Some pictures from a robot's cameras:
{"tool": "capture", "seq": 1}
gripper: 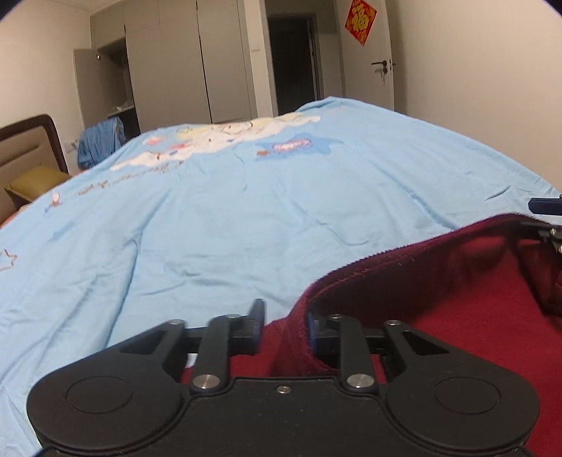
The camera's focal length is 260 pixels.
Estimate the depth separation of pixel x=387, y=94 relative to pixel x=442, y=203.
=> By about 148.9 centimeters.
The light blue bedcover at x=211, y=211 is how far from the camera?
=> 42.9 centimeters or so.
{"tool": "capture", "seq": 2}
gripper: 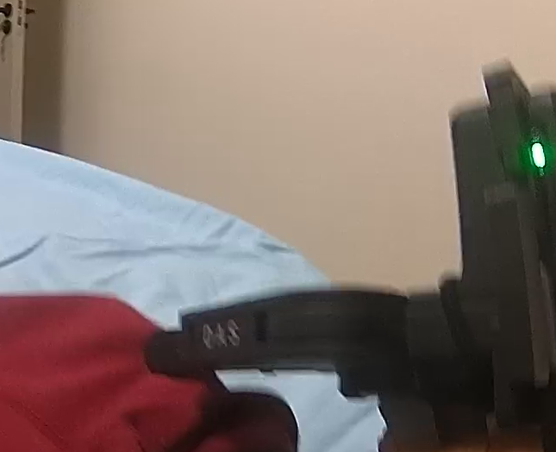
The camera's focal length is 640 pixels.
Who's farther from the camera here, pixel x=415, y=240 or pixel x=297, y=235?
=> The farther one is pixel x=297, y=235.
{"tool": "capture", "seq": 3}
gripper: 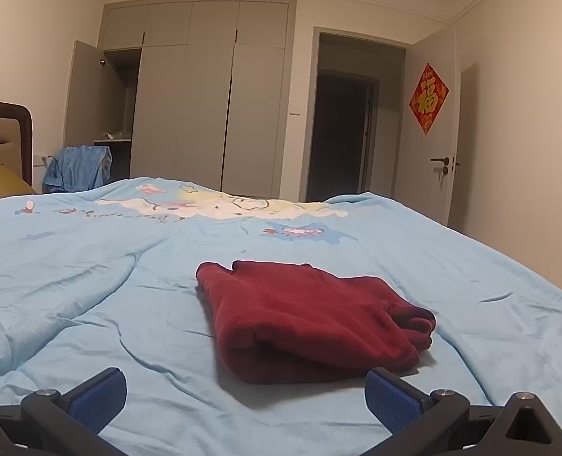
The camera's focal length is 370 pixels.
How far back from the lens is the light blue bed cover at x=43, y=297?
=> I'd say 35.4 centimeters.
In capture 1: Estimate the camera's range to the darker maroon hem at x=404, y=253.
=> I'd estimate 16.3 centimeters.
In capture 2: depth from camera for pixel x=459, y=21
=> About 141.1 centimeters.
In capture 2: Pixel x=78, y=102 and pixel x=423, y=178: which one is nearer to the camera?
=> Pixel x=423, y=178.
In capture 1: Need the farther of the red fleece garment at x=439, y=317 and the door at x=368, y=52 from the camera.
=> That's the door.
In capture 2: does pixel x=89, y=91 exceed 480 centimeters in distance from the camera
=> No.
